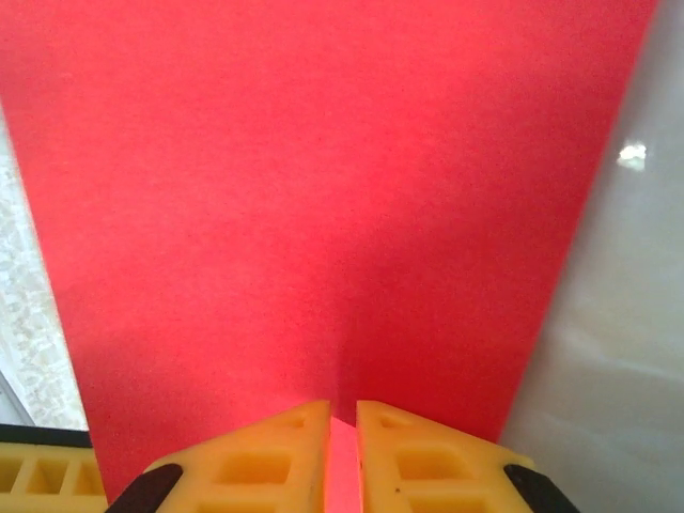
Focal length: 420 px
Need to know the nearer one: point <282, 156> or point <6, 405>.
point <282, 156>

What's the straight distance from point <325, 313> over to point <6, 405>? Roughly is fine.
55 cm

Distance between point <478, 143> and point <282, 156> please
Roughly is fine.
4 cm

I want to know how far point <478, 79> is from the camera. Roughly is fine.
7 cm

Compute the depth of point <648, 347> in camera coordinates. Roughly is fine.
6 cm

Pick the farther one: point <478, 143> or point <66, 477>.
point <66, 477>

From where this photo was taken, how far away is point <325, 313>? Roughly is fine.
9 cm

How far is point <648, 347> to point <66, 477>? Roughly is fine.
14 cm

